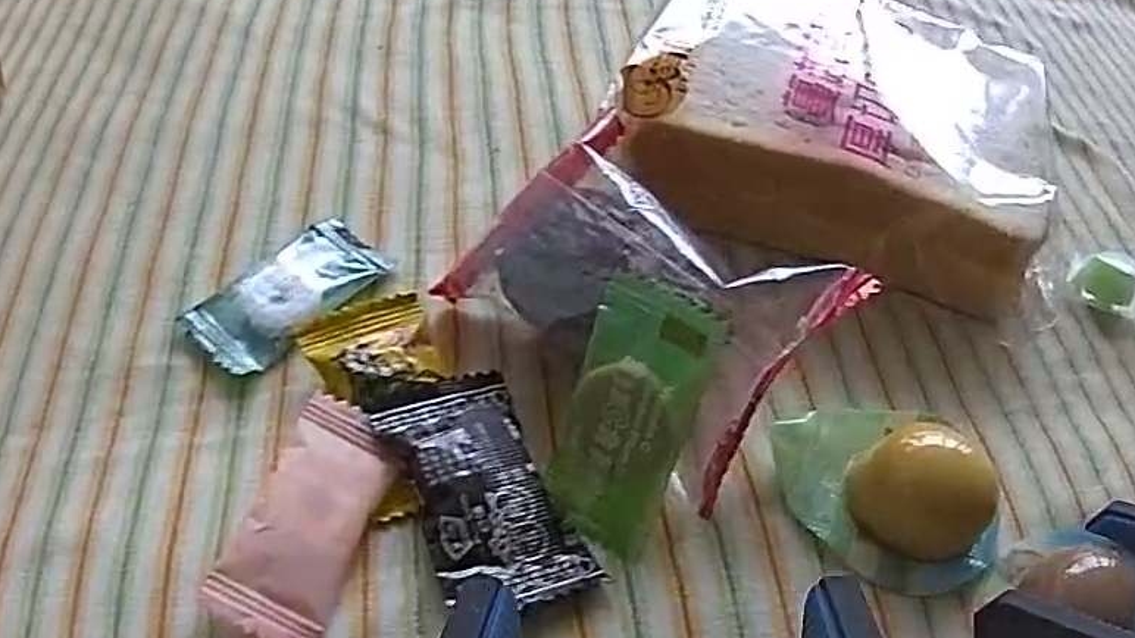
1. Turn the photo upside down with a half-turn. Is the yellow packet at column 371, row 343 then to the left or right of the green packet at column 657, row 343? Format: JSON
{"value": "right"}
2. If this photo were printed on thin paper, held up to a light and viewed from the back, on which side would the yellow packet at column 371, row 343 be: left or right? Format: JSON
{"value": "right"}
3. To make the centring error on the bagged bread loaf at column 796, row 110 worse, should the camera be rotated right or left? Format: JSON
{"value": "left"}
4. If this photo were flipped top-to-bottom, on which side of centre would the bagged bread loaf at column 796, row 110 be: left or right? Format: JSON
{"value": "right"}
